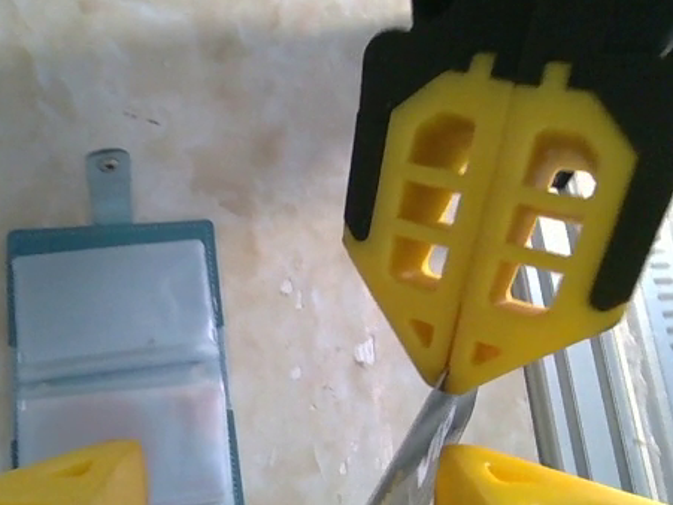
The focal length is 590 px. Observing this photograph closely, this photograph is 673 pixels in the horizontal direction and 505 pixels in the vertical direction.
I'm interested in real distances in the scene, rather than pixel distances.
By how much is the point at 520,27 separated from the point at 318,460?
25.9 centimetres

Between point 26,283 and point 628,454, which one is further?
point 628,454

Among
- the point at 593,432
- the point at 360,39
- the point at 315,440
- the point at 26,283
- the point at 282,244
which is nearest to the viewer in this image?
the point at 26,283

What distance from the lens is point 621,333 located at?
39.6 centimetres

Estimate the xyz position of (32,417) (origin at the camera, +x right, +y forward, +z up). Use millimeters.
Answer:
(-138, 253, -75)

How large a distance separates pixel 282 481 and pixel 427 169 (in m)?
0.236

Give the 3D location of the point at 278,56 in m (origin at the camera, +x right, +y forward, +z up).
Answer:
(-0.037, 0.371, 0.124)

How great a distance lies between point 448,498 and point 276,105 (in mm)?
303

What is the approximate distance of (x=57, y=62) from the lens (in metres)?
0.320

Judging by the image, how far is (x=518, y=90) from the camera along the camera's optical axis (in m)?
0.093

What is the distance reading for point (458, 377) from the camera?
0.117m

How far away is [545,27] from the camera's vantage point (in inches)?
3.50

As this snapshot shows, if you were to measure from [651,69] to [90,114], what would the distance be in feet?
0.981

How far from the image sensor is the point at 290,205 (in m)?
0.342

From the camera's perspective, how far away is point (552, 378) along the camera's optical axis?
0.369 m

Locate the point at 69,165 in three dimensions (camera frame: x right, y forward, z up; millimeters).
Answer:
(-144, 305, 47)

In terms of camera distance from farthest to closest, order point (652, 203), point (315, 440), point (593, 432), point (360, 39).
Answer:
point (360, 39) → point (593, 432) → point (315, 440) → point (652, 203)

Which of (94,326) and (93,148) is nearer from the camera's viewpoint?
(94,326)

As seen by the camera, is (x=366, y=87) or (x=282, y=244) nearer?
(x=366, y=87)

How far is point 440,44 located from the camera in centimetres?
9.7

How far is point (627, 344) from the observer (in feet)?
1.298

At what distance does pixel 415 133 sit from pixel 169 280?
218 millimetres

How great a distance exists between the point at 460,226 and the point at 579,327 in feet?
0.086
